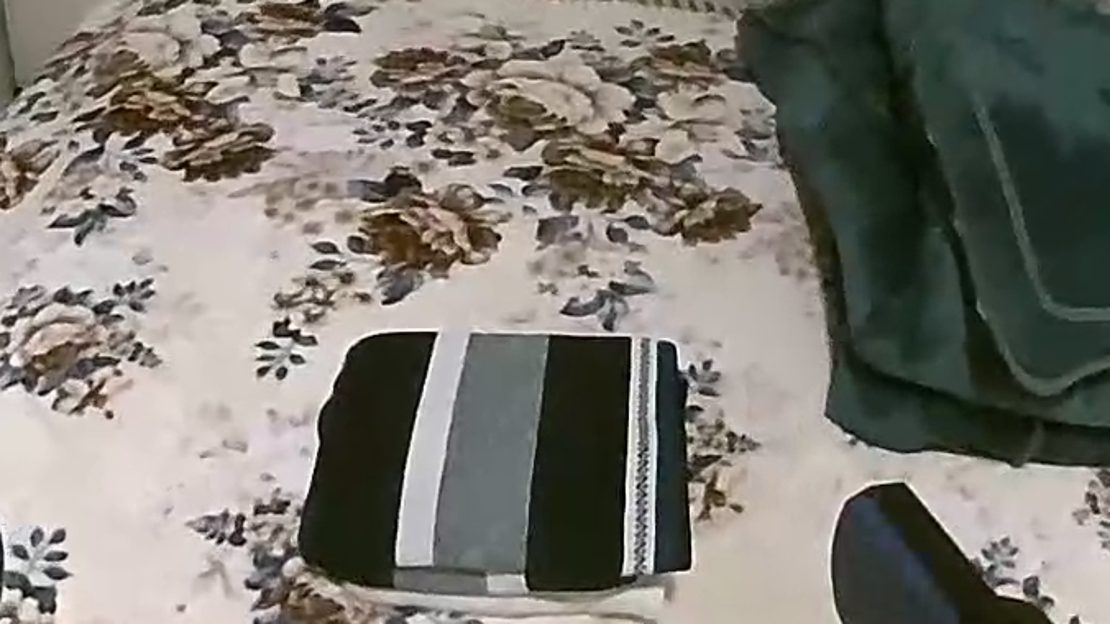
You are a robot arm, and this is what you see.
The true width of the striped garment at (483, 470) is 28 cm.
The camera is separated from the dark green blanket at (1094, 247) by 76 cm.
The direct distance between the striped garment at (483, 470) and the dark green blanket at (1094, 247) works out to 59 cm.
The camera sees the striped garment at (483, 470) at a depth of 73 cm.
